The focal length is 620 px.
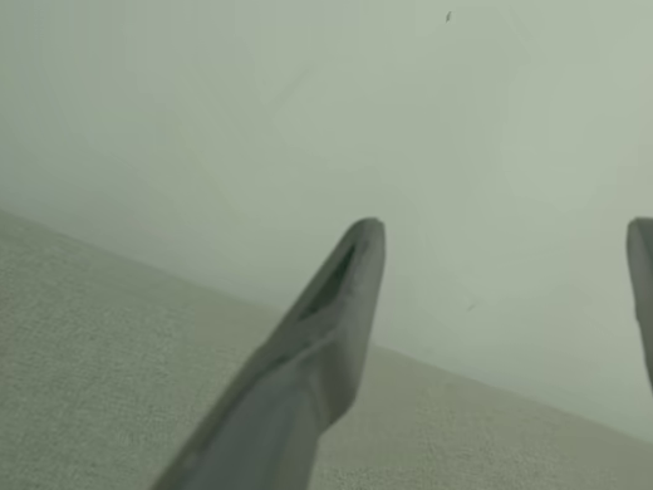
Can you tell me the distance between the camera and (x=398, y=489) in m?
0.322

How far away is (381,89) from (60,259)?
0.919 ft

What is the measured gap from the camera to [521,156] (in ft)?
1.885

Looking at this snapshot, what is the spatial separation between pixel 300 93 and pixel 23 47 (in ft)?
0.675

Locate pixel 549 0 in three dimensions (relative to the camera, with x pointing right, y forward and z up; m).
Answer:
(0.195, 0.508, 0.220)

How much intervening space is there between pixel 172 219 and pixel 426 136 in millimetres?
233

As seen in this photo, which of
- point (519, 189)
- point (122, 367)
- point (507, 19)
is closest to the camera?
point (122, 367)

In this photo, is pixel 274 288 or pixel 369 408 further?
pixel 274 288

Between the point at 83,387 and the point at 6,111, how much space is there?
0.317m

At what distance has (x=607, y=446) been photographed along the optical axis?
1.435 ft

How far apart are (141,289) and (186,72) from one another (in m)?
0.213

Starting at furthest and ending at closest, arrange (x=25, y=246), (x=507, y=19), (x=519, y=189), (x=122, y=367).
(x=519, y=189) → (x=507, y=19) → (x=25, y=246) → (x=122, y=367)

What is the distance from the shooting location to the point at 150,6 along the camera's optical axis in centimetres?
50.8

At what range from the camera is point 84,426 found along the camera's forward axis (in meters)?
0.291

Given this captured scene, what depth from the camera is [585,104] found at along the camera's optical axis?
0.552 m

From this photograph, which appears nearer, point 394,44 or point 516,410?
point 516,410

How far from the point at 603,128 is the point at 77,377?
484 mm

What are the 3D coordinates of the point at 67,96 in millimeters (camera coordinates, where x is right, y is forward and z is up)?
(-199, 536, 119)

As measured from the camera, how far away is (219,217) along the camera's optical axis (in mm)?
587

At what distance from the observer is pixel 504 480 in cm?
36.1

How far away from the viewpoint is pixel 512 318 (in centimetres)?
65.6

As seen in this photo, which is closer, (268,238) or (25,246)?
(25,246)

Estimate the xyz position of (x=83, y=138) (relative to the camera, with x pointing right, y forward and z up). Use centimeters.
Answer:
(-19.1, 55.2, 8.8)
